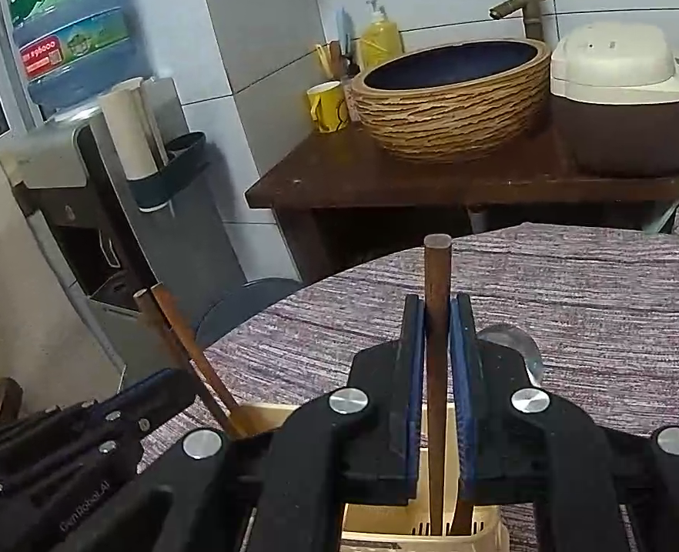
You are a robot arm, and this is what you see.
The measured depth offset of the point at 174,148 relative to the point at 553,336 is 48.8 centimetres.
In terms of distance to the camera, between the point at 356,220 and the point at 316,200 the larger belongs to the point at 356,220.
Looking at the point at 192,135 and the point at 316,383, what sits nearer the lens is the point at 316,383.
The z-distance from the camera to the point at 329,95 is 103.8 centimetres.
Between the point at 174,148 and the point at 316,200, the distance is 32.2 centimetres.
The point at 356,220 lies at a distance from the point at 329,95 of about 29.7 centimetres.
